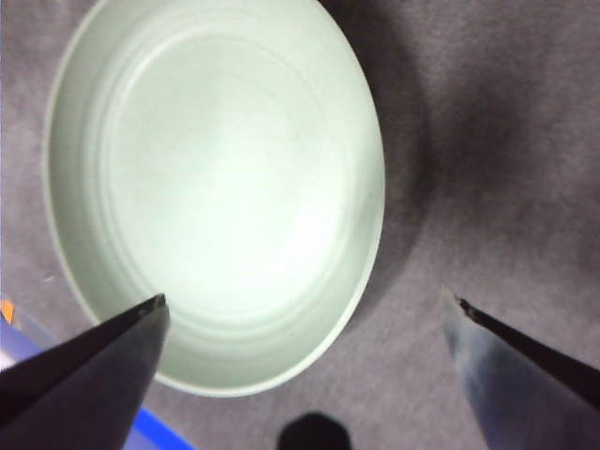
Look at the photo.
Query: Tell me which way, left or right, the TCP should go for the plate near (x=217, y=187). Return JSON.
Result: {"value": "left"}
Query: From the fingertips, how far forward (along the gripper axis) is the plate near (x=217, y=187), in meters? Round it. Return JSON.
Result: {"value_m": 0.09}
